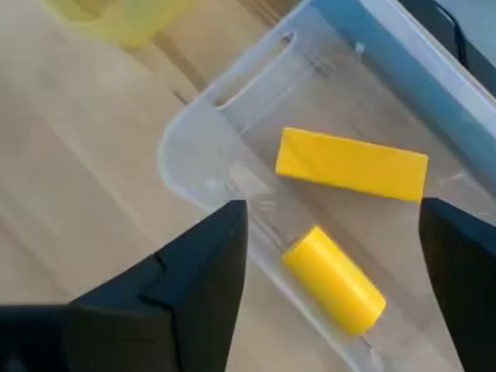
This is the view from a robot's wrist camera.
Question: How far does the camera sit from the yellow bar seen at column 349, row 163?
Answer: 257 mm.

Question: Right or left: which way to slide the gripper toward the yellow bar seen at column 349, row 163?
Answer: Right.

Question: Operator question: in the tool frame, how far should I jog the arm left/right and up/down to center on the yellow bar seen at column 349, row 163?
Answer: 21 mm to the right, 46 mm down.

